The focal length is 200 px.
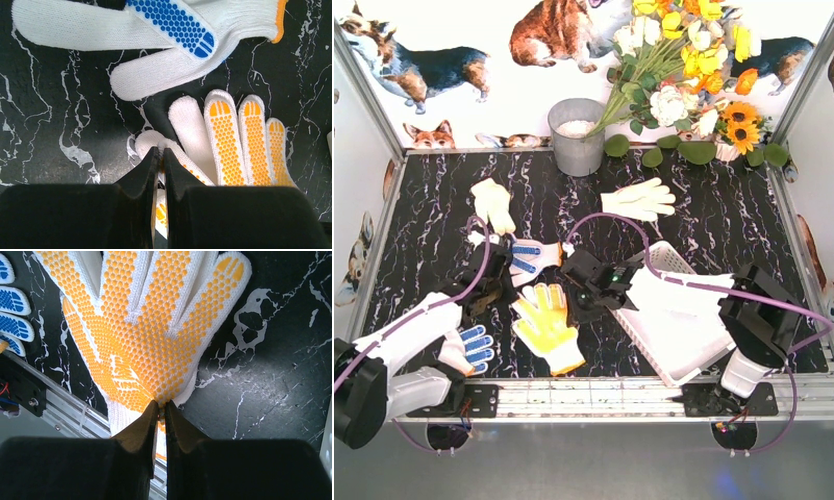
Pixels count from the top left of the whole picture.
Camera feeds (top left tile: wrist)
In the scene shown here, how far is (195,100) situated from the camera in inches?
7.33

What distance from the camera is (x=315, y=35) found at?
7.96 inches

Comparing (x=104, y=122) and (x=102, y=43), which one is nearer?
(x=102, y=43)

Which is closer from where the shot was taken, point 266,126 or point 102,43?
point 102,43

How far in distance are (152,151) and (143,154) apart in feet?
0.163

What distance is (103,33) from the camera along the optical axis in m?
0.144

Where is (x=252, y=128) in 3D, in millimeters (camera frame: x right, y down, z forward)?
(84, 2, 190)

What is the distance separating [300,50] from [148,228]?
22.6cm

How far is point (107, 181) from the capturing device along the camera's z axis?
0.185 m

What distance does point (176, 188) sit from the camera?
7.5 cm

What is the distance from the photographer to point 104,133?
0.569 feet

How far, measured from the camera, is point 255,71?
0.641ft

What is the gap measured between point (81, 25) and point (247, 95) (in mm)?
157

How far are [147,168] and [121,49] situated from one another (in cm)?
10.3

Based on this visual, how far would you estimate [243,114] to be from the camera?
187mm

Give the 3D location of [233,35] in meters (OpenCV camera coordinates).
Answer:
(0.060, -0.075, 0.167)

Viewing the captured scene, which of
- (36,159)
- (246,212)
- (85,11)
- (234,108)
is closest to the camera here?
(246,212)
